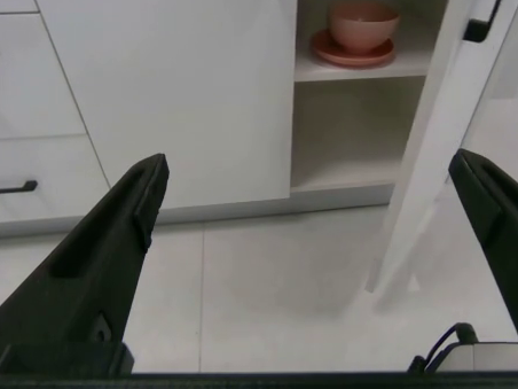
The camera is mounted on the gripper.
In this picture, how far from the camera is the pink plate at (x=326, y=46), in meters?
0.732 m.

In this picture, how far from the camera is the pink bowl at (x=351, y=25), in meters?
0.690 m.

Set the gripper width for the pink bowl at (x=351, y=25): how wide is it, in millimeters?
124 mm.

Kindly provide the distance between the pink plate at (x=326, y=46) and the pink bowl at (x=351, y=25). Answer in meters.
0.063 m.

